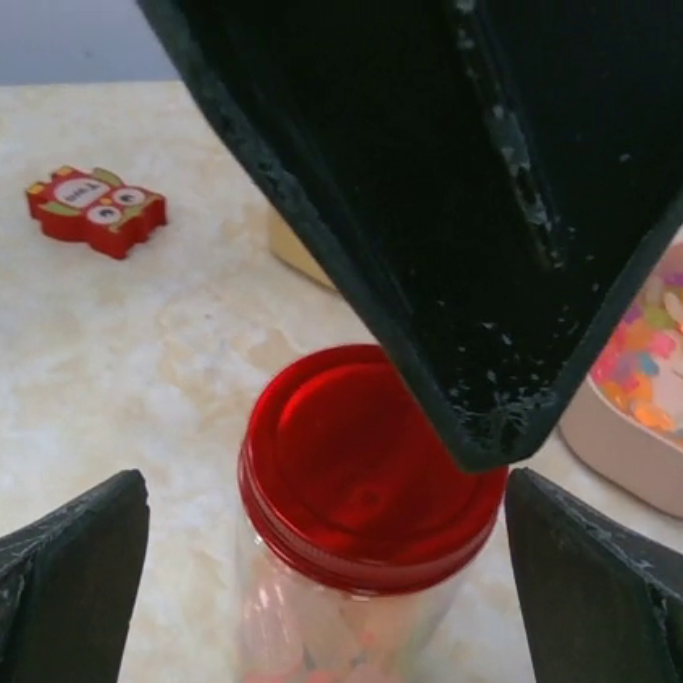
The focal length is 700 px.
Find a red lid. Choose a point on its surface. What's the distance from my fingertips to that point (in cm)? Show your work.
Where the fingertips would meet: pixel (329, 489), depth ≈ 14.9 cm
Red lid: pixel (368, 509), depth ≈ 15.5 cm
Forward = object depth − fingertip depth = 15.5 − 14.9 = 0.6 cm
Right of the fingertips ≈ 0.9 cm
Down from the fingertips ≈ 0.5 cm
Total distance = √(forward² + right² + down²) = √(0.6² + 0.9² + 0.5²) = 1.2 cm
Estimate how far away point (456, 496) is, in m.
0.16
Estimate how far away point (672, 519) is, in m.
0.32
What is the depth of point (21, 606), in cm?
8.8
